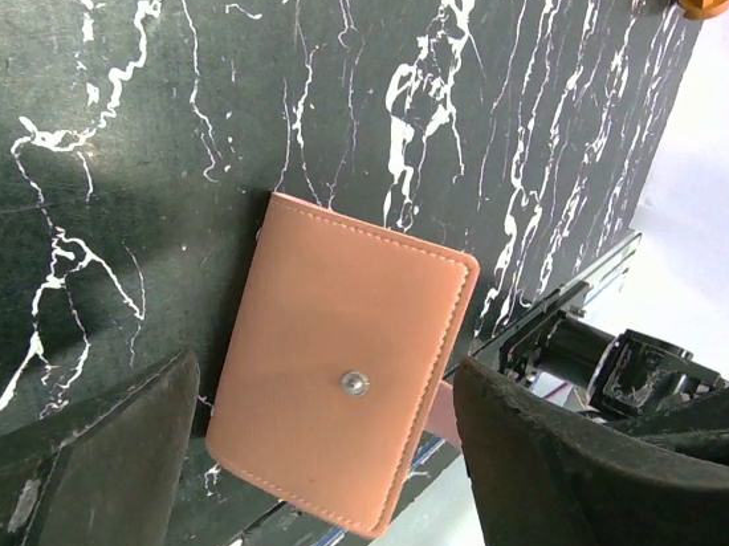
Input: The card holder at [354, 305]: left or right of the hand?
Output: Right
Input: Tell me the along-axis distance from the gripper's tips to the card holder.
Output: 3cm
